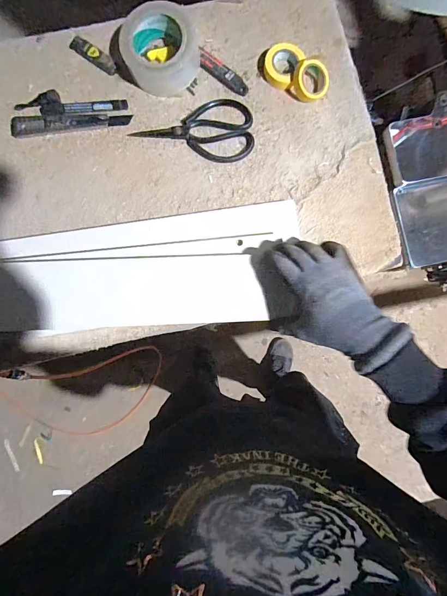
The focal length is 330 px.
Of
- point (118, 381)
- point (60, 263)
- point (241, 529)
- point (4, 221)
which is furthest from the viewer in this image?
point (118, 381)

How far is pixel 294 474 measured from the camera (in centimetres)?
33.2

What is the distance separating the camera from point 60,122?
19.93 inches

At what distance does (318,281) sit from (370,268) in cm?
19.5

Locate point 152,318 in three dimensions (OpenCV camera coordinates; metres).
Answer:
(-0.110, 0.032, 0.507)

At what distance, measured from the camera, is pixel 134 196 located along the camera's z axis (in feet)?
1.67

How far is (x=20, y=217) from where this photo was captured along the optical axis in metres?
0.50

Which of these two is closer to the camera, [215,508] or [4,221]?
[215,508]

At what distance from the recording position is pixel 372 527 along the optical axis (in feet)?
0.80

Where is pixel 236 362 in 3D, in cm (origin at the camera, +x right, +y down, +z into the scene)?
(6.0, 29.0, 146.7)

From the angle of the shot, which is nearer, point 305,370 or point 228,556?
point 228,556

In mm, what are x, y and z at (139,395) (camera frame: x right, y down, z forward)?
(-358, 419, 1399)

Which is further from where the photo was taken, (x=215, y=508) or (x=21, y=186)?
(x=21, y=186)

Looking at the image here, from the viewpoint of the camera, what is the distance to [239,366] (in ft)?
4.79

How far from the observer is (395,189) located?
52.0 centimetres

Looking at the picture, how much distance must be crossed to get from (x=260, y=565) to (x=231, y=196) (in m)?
0.45

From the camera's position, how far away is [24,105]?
0.51 metres

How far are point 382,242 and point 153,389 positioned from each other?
1141mm

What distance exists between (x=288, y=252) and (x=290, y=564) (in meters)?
0.31

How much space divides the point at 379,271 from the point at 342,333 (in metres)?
0.22

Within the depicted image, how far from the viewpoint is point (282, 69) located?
1.728 ft

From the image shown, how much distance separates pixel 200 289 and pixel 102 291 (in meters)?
0.14

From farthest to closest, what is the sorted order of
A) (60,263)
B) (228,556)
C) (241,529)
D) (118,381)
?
(118,381) > (60,263) > (241,529) > (228,556)
